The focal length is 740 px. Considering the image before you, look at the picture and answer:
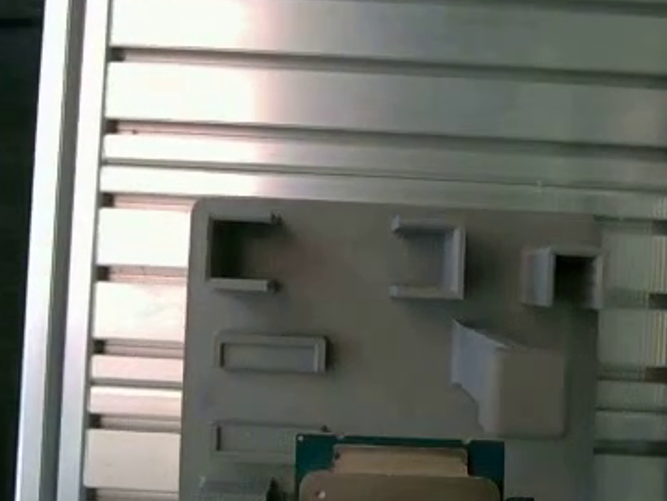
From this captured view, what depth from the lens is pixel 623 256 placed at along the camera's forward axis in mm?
392

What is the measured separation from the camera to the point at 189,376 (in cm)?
39.0

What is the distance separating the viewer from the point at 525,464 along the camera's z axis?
384 millimetres

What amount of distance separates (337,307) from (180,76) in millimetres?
152

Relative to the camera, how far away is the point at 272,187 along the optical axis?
39.9 centimetres

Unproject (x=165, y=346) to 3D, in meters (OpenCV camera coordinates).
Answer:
(-0.091, 0.052, 0.400)

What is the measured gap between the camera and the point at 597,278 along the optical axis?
13.67 inches

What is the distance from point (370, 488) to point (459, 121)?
0.28 meters

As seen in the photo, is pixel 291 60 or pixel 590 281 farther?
pixel 291 60

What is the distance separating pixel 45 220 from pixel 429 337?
0.22m

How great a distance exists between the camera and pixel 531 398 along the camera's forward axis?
0.25 metres

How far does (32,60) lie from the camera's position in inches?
50.69

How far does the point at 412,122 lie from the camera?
0.40 metres

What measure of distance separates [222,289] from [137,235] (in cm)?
5.6

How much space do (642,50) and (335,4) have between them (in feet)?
0.56

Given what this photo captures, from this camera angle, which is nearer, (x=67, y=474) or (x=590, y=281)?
(x=590, y=281)

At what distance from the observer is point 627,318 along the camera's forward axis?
15.36 inches

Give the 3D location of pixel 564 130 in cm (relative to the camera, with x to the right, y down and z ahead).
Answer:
(12.5, -6.5, 39.4)

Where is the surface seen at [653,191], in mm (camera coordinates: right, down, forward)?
(174, -32, 393)

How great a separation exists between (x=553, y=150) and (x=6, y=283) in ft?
3.67
